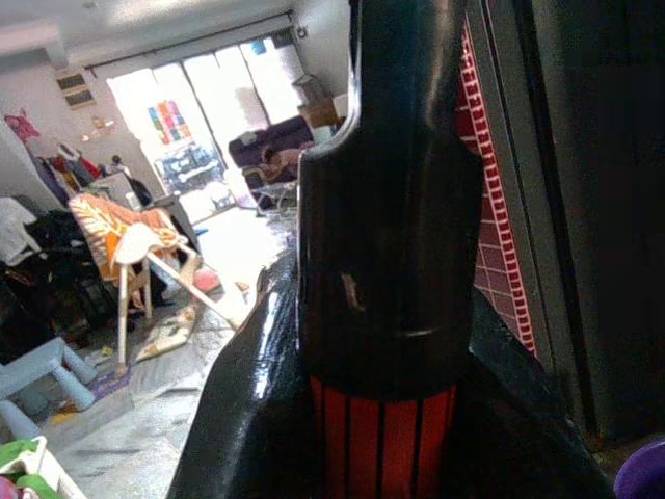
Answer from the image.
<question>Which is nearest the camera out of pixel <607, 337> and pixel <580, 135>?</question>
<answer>pixel <580, 135></answer>
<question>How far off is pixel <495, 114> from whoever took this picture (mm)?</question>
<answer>687</answer>
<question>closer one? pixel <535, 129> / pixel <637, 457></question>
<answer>pixel <637, 457></answer>
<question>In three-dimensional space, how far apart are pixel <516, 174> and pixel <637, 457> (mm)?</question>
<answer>468</answer>
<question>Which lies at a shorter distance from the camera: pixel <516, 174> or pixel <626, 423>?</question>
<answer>pixel <516, 174></answer>
